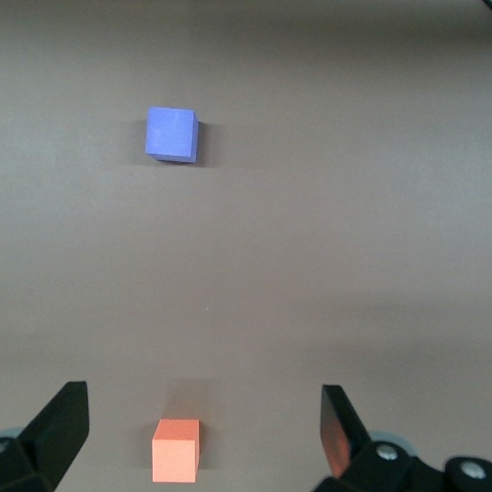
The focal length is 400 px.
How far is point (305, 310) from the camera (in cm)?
59.4
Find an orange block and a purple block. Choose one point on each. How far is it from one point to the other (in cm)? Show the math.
Orange block: at (175, 441), depth ≈ 55.3 cm
Purple block: at (171, 140), depth ≈ 51.4 cm
Gap in the image plane ≈ 41.0 cm
Depth gap = 55.3 − 51.4 = 3.9 cm
Distance = √(gap in the image plane² + depth gap²) = √(41.0² + 3.9²) = 41.2 cm
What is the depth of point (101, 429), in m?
0.613
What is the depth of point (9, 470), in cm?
9.8
